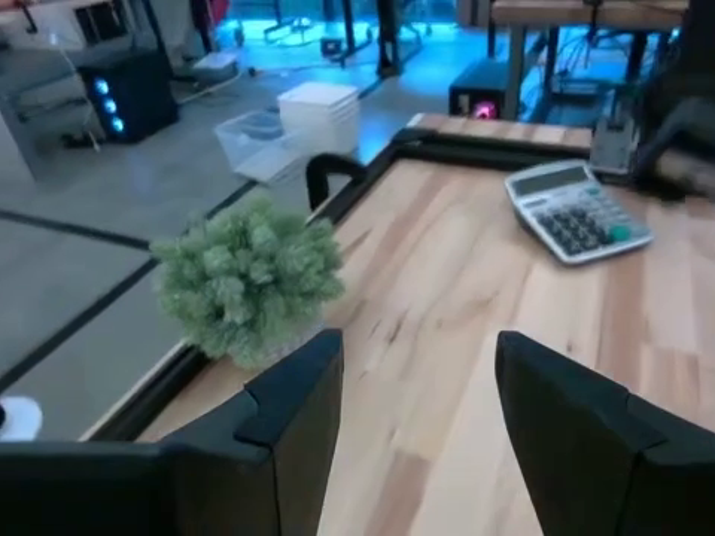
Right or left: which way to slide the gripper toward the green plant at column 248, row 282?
Left.
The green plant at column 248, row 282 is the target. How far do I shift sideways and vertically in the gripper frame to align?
Left by 113mm, then down by 78mm.
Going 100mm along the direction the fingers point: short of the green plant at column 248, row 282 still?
Yep.
